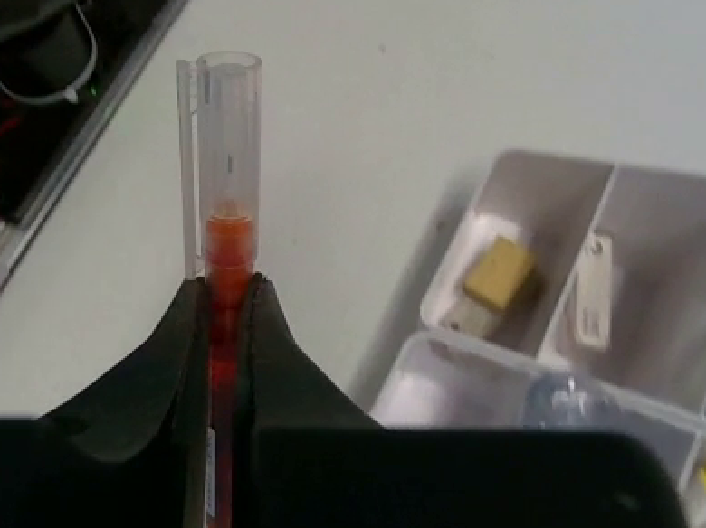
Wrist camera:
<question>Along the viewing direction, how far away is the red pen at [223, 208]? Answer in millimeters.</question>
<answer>About 135 millimeters</answer>
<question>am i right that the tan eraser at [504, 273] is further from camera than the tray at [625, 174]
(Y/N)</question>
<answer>Y</answer>
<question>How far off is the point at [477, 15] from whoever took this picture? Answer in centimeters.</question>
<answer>About 44.1 centimeters</answer>
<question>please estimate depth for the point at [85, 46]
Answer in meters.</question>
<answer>About 0.396 meters</answer>
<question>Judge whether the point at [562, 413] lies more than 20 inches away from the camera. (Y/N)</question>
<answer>N</answer>
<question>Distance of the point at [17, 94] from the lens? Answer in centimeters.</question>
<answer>About 39.5 centimeters</answer>
